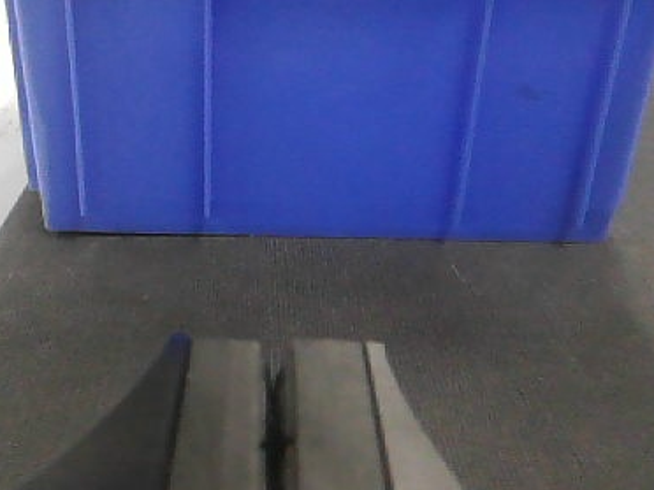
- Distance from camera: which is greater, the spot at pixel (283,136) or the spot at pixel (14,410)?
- the spot at pixel (283,136)
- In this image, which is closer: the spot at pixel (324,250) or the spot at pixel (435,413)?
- the spot at pixel (435,413)
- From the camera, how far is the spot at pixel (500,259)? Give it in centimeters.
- 47.6 cm
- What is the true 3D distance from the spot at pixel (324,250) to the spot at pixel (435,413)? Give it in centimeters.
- 14.0 cm
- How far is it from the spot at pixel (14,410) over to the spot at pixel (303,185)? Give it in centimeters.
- 19.6 cm
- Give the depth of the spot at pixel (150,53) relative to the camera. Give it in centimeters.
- 42.0 cm
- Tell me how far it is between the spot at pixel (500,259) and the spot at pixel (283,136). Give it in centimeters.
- 13.4 cm
